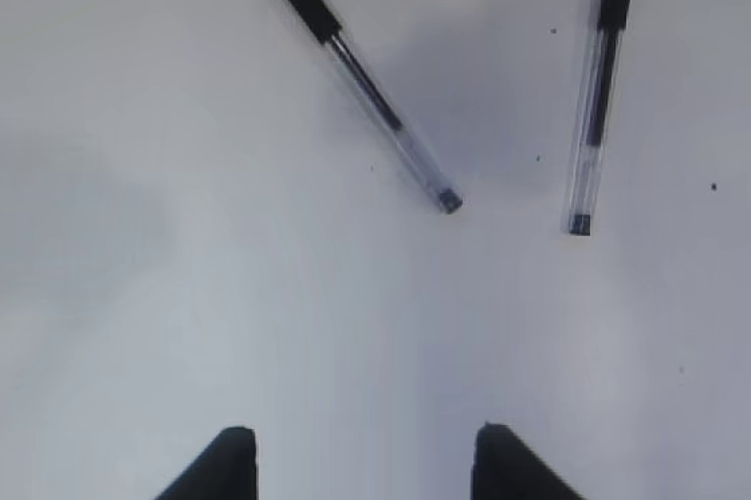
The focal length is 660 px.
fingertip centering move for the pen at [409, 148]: right by 0.8 inches / up by 1.3 inches
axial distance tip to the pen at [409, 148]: 6.8 inches
